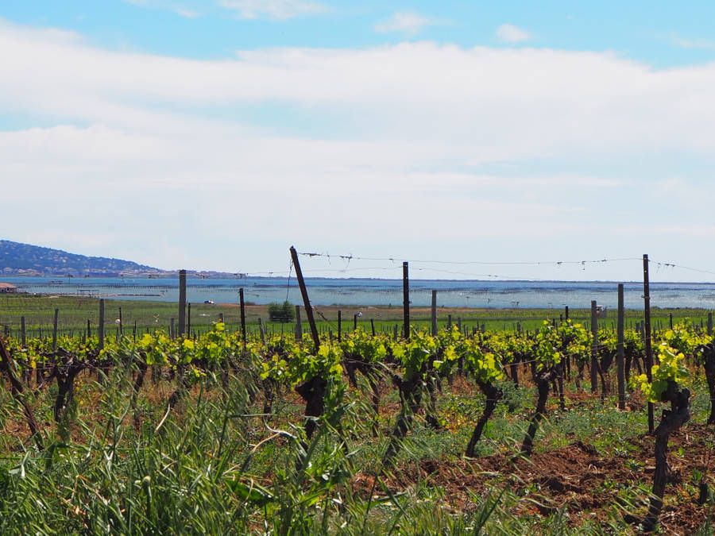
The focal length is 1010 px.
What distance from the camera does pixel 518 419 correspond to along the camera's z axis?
44.5 ft

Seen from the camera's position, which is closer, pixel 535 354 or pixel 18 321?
pixel 535 354

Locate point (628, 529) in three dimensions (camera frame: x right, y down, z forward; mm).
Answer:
(1423, 1382, 5202)

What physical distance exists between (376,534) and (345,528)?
173 mm

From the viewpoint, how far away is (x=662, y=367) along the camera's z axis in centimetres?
750

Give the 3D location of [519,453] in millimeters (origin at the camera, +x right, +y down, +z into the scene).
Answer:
(784, 902, 4855)

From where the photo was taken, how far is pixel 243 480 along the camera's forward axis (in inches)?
196

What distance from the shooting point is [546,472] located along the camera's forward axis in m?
8.99

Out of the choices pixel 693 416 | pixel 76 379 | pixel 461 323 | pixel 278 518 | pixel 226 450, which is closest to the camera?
pixel 278 518

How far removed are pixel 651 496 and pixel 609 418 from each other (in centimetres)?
797

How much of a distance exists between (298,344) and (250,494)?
10.4 m

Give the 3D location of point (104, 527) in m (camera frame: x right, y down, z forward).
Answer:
(-1.13, 1.18, 4.83)

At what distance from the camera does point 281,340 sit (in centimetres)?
2173

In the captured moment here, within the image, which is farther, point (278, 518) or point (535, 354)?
point (535, 354)

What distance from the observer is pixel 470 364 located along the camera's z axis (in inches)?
481

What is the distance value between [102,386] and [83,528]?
1.60m

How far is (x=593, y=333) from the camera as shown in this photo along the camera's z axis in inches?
743

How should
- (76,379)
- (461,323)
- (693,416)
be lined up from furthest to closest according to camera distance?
(461,323) > (76,379) > (693,416)

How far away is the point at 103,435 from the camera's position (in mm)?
5918

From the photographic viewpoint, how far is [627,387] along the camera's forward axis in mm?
20206

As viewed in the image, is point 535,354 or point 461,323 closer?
point 535,354

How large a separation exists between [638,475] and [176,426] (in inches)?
191

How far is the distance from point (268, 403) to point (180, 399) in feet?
3.74
